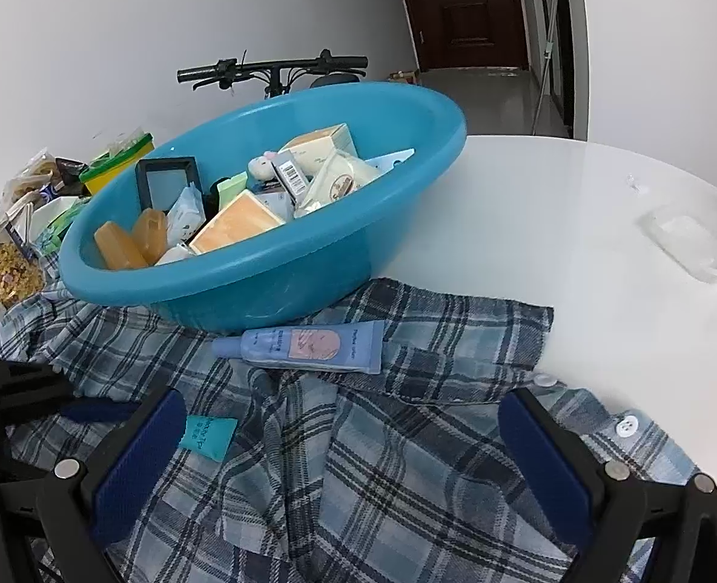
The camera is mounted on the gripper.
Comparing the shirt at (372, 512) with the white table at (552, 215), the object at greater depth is the white table.
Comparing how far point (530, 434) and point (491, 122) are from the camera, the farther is point (491, 122).
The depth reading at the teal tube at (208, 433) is 20.0 centimetres.
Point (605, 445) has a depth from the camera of 14.4 centimetres.
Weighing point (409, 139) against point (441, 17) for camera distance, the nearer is point (409, 139).
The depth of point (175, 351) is 26.1 centimetres.
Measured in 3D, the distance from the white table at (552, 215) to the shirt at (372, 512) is 26.7 centimetres.
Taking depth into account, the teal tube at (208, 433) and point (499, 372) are 17.2 centimetres apart.
